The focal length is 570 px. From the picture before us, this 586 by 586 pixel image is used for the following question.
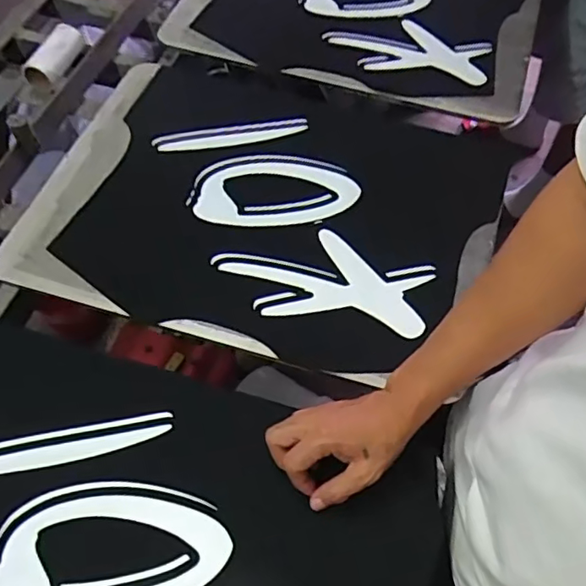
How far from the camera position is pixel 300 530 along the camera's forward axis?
1.682ft

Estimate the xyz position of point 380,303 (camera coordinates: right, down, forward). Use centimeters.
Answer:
(10.1, 1.4, 64.2)

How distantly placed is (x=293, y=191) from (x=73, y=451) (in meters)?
0.396

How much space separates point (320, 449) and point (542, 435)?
20.7 cm

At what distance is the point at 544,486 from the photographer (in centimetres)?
33.4

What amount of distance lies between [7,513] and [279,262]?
0.379 m

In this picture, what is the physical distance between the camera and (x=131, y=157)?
2.554ft

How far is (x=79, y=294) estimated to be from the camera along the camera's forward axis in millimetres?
663

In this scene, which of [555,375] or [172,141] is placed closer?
[555,375]

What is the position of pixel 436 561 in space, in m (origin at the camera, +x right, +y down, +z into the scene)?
(0.132, 0.248, 0.493)

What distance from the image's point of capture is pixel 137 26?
1.001 meters

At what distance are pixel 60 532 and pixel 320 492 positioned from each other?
23.9 centimetres

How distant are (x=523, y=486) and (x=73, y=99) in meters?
0.816

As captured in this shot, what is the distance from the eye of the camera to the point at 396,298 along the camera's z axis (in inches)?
25.38

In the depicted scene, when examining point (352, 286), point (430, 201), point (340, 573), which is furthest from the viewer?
point (430, 201)

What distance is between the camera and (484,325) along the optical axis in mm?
444

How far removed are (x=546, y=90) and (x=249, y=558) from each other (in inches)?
47.95

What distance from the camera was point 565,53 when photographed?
1235mm

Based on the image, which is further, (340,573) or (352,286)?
(352,286)

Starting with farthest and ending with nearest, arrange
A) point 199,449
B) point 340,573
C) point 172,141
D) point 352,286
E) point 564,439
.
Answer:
1. point 172,141
2. point 352,286
3. point 199,449
4. point 340,573
5. point 564,439

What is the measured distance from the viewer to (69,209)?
0.724 meters

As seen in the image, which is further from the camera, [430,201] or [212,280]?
[430,201]

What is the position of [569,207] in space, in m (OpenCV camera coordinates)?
(0.195, -0.059, 0.396)
